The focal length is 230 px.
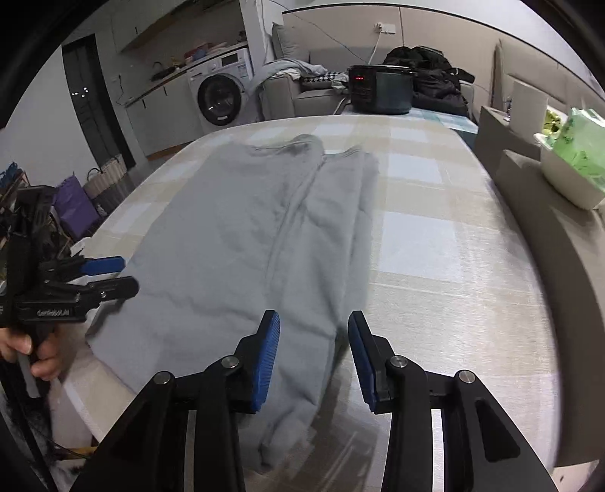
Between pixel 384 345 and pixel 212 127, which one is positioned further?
pixel 212 127

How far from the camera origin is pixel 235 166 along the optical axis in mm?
296

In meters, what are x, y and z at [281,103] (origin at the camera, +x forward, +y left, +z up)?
(1.326, 0.204, 1.090)

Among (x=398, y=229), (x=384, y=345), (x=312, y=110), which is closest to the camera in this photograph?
(x=384, y=345)

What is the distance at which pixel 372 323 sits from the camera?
14.5 centimetres

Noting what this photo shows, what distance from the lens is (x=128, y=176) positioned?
47.81 inches

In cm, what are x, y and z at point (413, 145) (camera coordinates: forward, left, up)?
(32.5, -17.1, 19.4)

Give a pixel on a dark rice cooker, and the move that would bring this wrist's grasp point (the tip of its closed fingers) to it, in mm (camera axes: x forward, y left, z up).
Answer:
(380, 89), offset (551, -268, 698)

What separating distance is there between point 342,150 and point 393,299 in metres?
0.260

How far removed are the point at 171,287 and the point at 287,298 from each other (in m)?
0.111

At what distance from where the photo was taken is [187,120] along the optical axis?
1796 millimetres

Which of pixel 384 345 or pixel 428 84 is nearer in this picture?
pixel 384 345

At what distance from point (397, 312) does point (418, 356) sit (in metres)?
0.034

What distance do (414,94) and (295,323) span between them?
1.209 m

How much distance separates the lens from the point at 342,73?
117.2 cm

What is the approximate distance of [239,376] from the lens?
0.072 meters

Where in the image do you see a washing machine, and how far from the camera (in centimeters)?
(219, 95), 148.5 centimeters

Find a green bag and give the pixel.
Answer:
(580,144)

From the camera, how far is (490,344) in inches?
4.56

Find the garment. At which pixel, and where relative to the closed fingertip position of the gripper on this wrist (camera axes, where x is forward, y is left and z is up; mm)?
(246, 235), offset (74, 60, 60)

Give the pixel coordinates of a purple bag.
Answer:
[74, 204]

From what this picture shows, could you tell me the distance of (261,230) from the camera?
8.02 inches
